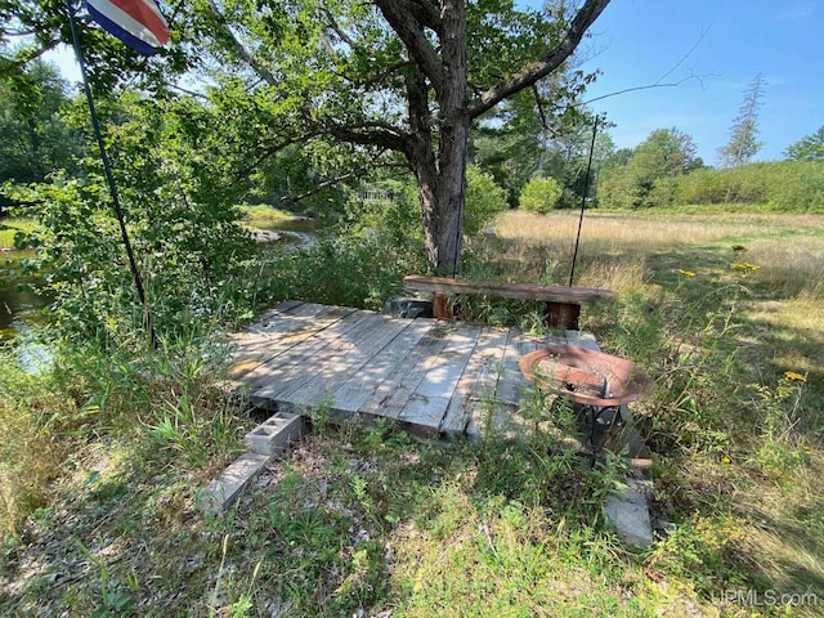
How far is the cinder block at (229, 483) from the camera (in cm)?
178.5
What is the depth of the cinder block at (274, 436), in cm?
211.1
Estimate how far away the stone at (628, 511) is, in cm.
166.5
